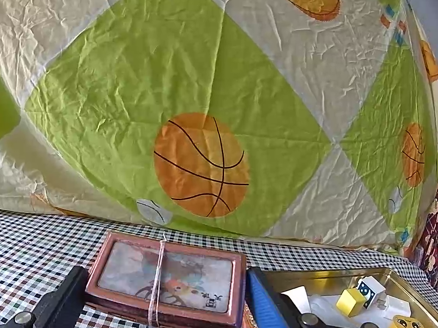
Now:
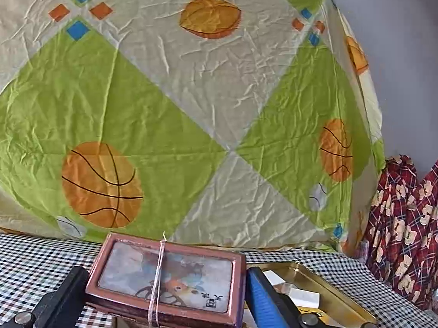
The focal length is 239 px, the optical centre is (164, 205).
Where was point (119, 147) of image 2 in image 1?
[230, 123]
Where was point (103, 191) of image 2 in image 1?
[205, 174]
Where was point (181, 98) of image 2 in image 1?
[295, 78]
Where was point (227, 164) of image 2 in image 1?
[331, 157]
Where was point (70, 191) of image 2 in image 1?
[164, 170]
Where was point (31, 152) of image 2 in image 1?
[113, 118]
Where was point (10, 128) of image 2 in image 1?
[84, 86]
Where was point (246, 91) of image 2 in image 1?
[350, 82]
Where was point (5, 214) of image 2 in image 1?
[67, 192]
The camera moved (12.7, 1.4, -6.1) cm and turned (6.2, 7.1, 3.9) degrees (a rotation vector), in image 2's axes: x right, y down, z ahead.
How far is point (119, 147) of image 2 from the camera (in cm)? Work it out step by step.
Same point in image 1: (230, 123)
Lens distortion: too large to triangulate
Depth by eye: about 41.4 cm
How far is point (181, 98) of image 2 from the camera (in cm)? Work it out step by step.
Same point in image 1: (295, 78)
Lens distortion: too large to triangulate
Depth by eye: about 41.1 cm
